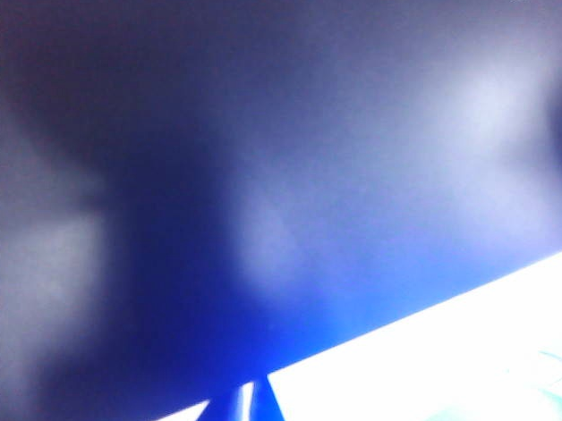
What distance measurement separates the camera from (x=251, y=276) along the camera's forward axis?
9.5 cm

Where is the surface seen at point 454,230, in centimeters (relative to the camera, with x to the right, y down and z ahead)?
(4.5, 0.5, 10.5)

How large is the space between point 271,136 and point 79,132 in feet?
0.131

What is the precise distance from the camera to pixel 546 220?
110 mm

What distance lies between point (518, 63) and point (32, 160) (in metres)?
0.115

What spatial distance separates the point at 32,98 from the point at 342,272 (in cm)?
7.6

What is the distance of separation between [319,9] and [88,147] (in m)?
0.058

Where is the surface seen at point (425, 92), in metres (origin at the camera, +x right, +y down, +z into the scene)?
(0.035, -0.029, 0.098)

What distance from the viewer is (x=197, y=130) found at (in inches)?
3.49

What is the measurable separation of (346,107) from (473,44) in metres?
0.036

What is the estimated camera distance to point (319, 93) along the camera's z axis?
9.3cm

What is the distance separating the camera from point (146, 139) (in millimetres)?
87

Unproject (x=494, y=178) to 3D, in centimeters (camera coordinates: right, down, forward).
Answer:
(5.5, -0.8, 10.5)

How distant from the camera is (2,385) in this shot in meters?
0.086

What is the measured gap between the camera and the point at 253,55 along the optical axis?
0.292 feet

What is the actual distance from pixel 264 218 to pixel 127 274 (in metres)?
0.032

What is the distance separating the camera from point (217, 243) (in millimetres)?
92

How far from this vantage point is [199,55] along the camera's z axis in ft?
0.284
